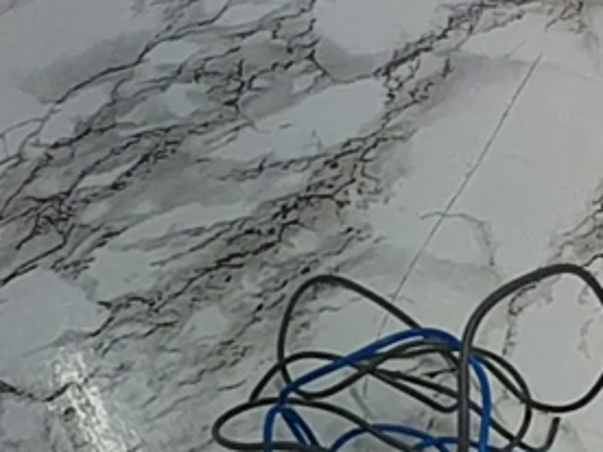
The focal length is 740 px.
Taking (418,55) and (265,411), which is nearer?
(265,411)

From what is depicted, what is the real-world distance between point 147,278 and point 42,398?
0.158 feet

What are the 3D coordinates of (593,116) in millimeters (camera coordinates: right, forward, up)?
(121, 290, 47)

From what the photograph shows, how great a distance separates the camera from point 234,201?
0.237 meters

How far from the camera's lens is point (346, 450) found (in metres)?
0.192

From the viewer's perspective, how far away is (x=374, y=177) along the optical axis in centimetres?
25.1

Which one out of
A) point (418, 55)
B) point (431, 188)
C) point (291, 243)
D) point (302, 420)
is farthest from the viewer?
point (418, 55)

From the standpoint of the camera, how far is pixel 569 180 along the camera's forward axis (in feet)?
0.869

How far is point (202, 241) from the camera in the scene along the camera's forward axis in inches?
8.90

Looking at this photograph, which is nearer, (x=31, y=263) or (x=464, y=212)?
(x=31, y=263)

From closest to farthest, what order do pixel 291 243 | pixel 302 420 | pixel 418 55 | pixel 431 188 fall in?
pixel 302 420 → pixel 291 243 → pixel 431 188 → pixel 418 55

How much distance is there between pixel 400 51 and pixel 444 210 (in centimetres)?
8.2

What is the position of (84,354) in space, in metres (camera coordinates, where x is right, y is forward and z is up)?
(-0.061, 0.198, -0.036)

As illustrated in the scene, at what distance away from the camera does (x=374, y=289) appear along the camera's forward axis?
0.736ft

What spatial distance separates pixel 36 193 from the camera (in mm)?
229

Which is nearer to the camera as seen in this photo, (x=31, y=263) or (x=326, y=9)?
(x=31, y=263)

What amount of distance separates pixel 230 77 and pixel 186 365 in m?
0.118

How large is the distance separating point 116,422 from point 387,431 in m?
0.074

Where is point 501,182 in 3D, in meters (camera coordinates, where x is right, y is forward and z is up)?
(0.072, 0.259, 0.016)

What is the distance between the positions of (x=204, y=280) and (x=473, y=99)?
0.134 metres

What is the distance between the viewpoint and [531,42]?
31.3 centimetres

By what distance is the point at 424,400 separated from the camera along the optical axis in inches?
8.03

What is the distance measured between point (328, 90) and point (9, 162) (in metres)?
0.118
